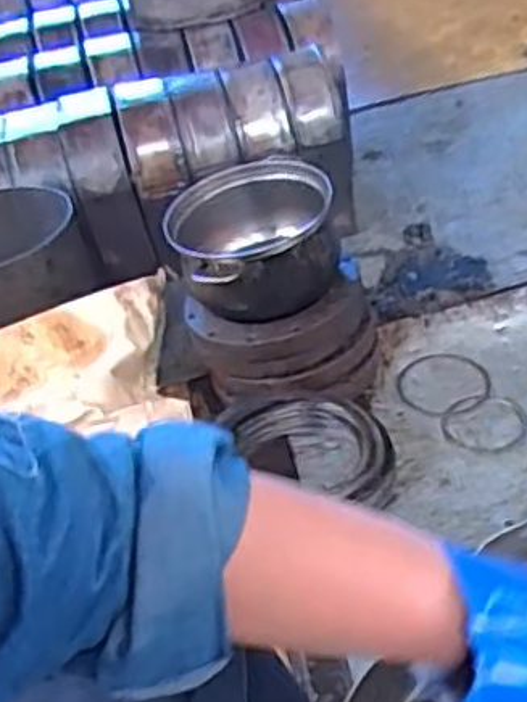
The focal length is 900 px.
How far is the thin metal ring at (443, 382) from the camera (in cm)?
125.0
